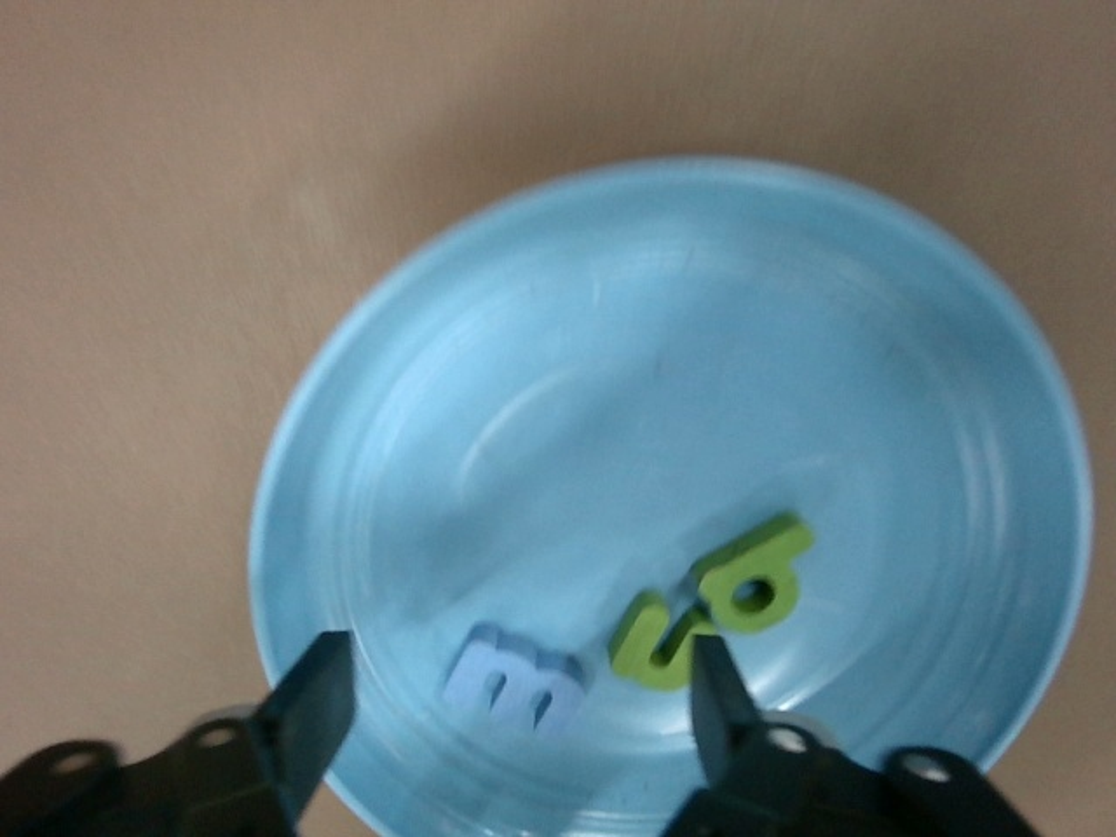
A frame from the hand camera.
When you look at this photo, can you tell me which of the two, the pale blue letter or the blue round plate, is positioned farther away from the camera that took it?
(A) the pale blue letter (B) the blue round plate
A
